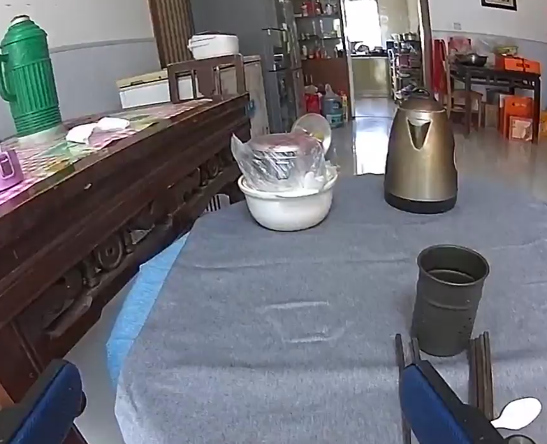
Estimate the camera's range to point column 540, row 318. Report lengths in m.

roughly 0.400 m

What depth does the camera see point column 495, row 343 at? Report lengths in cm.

roughly 37.7 cm

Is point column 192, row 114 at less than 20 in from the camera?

no

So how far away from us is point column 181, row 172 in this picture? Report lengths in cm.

roughly 73.4 cm

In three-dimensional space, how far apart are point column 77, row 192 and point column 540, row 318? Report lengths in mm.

roughly 611 mm

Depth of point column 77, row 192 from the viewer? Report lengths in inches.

roughly 18.1 in

